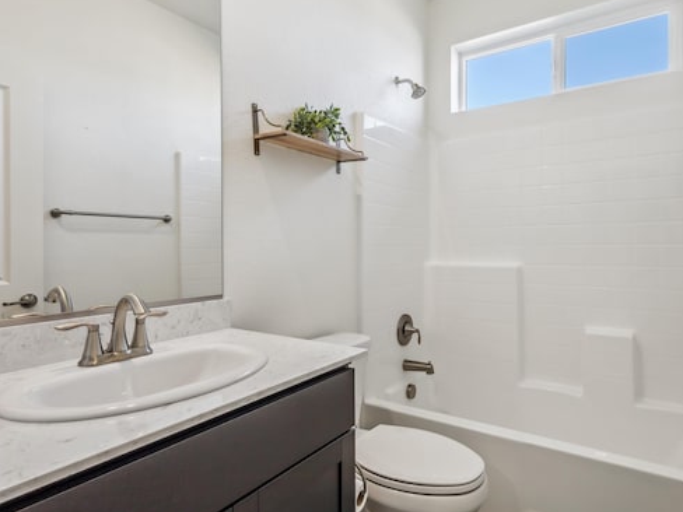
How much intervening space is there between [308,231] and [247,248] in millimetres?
339

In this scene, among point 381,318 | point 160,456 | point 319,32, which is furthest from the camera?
point 381,318

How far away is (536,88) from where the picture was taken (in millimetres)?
2397

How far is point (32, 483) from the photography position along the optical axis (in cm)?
54

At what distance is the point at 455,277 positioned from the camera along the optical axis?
2.53 meters

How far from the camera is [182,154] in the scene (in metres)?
1.33

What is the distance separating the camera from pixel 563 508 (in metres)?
1.46

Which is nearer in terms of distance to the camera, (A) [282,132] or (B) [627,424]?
(A) [282,132]

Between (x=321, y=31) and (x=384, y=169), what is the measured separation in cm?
73

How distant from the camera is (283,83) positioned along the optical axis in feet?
5.43

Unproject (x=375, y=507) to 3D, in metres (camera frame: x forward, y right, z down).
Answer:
(1.35, 0.12, 0.82)

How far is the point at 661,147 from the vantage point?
6.31 ft

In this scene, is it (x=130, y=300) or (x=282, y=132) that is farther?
(x=282, y=132)

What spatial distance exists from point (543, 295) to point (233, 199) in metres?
1.77

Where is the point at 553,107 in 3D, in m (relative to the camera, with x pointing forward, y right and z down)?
(2.25, 1.23, -0.86)

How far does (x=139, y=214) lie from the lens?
1.25 m

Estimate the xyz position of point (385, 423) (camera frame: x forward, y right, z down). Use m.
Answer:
(1.86, 0.21, 0.75)

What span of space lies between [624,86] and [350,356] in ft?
7.00

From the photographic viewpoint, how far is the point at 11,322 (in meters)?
0.99

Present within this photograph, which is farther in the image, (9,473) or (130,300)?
(130,300)

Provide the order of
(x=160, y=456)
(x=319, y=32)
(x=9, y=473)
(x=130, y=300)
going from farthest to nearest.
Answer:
(x=319, y=32)
(x=130, y=300)
(x=160, y=456)
(x=9, y=473)

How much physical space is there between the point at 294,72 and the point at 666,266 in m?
2.01

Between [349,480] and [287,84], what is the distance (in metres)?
1.42
